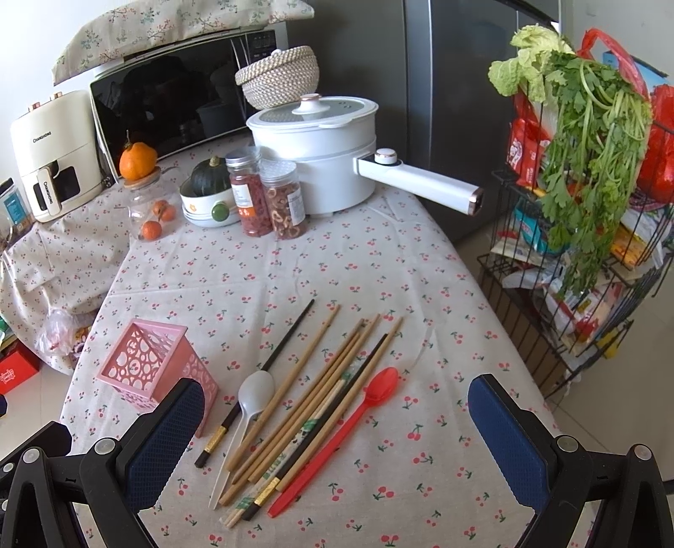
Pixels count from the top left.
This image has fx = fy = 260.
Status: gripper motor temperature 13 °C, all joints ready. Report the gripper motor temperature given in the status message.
13 °C
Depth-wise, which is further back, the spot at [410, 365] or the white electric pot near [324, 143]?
The white electric pot near [324, 143].
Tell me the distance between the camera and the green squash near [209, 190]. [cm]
53.0 cm.
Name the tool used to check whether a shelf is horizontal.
A spirit level
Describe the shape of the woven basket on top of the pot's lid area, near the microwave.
It is rounded and bowl-like.
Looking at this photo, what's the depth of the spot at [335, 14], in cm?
60.4 cm.
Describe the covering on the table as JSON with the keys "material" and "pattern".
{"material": "cloth", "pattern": "small red cherries on a pale background"}
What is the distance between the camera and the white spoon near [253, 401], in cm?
29.2 cm.
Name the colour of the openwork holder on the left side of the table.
Pink
